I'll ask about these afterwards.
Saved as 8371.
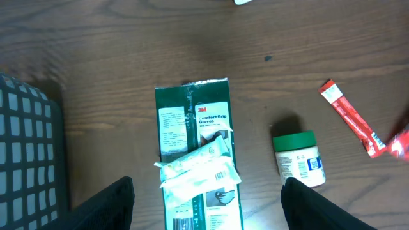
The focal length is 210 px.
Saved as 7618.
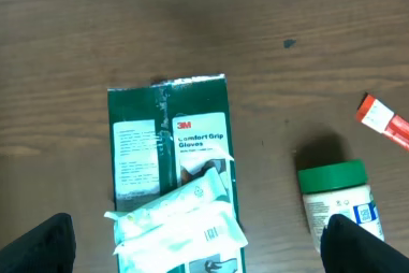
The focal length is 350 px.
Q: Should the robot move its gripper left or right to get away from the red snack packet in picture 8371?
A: left
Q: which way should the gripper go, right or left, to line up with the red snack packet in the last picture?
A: right
